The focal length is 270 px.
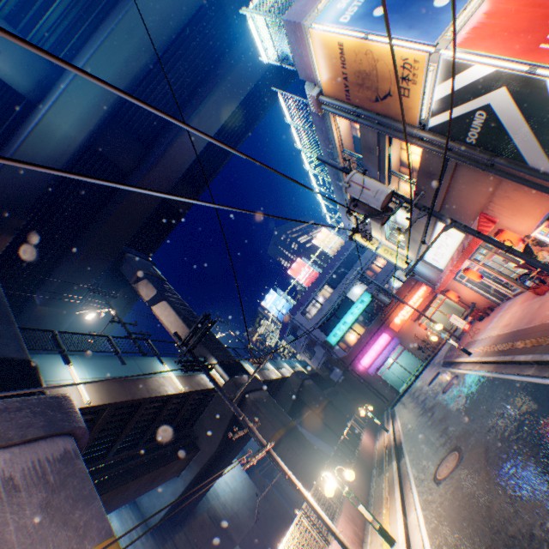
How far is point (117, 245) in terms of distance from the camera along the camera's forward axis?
23359mm

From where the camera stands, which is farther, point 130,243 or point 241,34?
point 130,243

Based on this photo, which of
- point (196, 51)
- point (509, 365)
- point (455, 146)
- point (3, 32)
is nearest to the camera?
point (3, 32)

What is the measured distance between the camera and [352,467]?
46.9 feet

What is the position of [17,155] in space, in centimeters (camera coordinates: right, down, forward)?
(-1476, -682, 1577)

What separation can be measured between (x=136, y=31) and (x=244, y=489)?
114 feet

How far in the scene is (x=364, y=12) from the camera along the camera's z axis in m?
8.68

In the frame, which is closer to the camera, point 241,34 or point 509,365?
point 509,365

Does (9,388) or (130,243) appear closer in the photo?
(9,388)

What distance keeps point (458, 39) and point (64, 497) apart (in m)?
14.8

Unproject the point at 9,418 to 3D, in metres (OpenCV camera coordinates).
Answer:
(-6.49, 3.51, 6.71)

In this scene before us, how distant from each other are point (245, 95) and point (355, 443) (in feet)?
109

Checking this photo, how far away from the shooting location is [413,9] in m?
8.02

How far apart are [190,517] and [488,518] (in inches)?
792

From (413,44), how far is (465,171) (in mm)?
5181

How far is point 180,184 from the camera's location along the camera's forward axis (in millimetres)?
25750

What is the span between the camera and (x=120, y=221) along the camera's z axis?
2230cm

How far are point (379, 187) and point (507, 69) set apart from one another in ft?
13.0

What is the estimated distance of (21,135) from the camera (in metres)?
15.8

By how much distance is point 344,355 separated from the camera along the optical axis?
32.9 meters

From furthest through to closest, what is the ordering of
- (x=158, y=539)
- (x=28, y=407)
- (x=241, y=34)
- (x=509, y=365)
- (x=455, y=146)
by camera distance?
(x=241, y=34) > (x=158, y=539) > (x=509, y=365) > (x=455, y=146) > (x=28, y=407)

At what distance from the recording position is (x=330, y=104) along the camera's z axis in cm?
1162

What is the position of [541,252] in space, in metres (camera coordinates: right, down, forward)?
(9.41, -0.77, 9.67)
